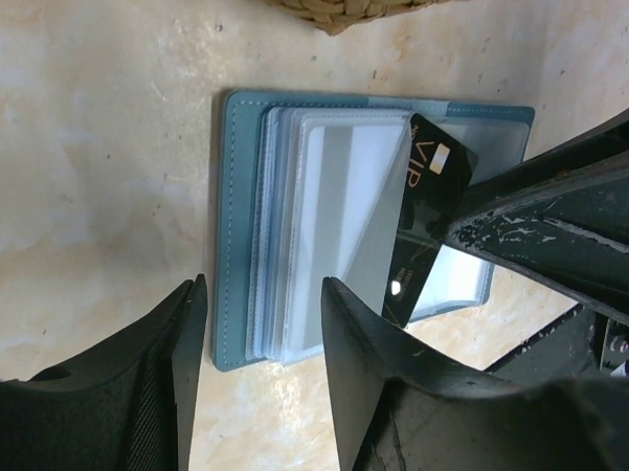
Compared with the jaws, is the woven tray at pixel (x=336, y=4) on the left or the right?
Answer: Right.
What's the along-axis gap between the gripper tips and the woven tray in centimeters? No need to be exact.
Answer: 4 cm.
